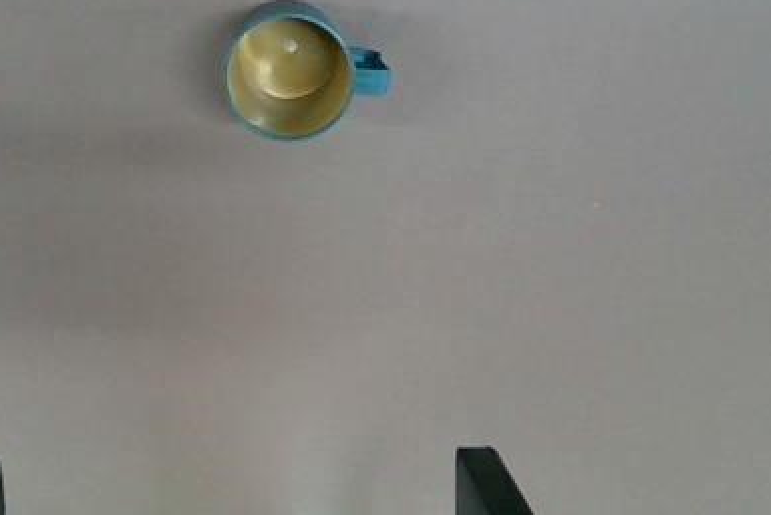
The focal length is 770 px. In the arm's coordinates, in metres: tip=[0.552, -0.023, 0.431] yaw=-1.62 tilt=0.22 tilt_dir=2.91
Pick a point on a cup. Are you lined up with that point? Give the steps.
Cup: at (291, 70)
Where the gripper would land: (283, 74)
Offset right in the image ≈ 0.006 m
Offset up in the image ≈ 0.003 m
Image right, in the arm's axes = (cos(yaw), sin(yaw)) = (cos(-1.62), sin(-1.62)) = (-0.049, -0.999)
Image up, in the arm's axes = (-sin(yaw), cos(yaw)) = (0.999, -0.049)
Move = offset right × image right + offset up × image up = 0.006 × (-0.049, -0.999) + 0.003 × (0.999, -0.049) = (0.003, -0.006) m
New position = tip + move = (0.552, -0.023) + (0.003, -0.006) = (0.555, -0.029) m
Length of the move = √(0.003² + (-0.006)²) = 0.007 m
Lined up (within 0.02 m)? 0.007 < 0.02, so yes
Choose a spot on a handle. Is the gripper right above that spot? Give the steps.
Handle: at (370, 70)
Where the gripper would land: (283, 74)
Offset right in the image ≈ 0.059 m
Offset up in the image ≈ 0.013 m
Image right, in the arm's axes = (cos(yaw), sin(yaw)) = (cos(-1.62), sin(-1.62)) = (-0.049, -0.999)
Image up, in the arm's axes = (-sin(yaw), cos(yaw)) = (0.999, -0.049)
Move = offset right × image right + offset up × image up = 0.059 × (-0.049, -0.999) + 0.013 × (0.999, -0.049) = (0.010, -0.060) m
New position = tip + move = (0.552, -0.023) + (0.010, -0.060) = (0.562, -0.083) m
Length of the move = √(0.010² + (-0.060)²) = 0.061 m
Lined up (within 0.02 m)? 0.061 ≥ 0.02, so no
